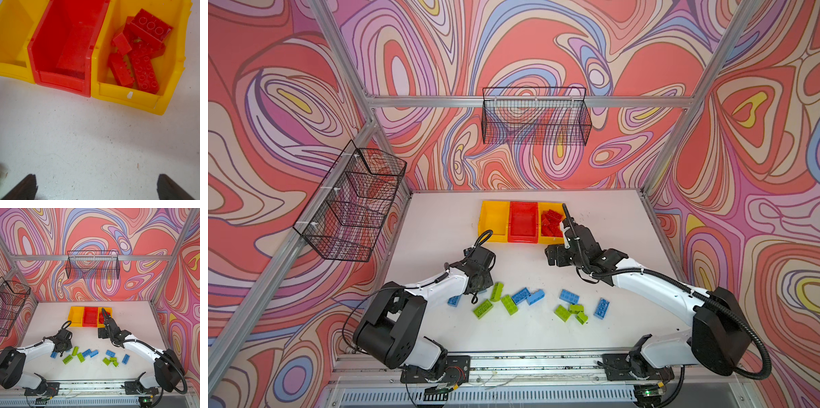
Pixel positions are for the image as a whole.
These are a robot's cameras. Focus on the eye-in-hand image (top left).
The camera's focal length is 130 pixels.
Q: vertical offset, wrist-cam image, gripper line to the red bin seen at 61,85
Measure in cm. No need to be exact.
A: 1 centimetre up
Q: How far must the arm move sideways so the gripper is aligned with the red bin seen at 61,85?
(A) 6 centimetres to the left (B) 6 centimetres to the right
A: (A)
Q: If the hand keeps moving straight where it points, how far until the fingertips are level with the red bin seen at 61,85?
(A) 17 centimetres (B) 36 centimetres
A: (A)
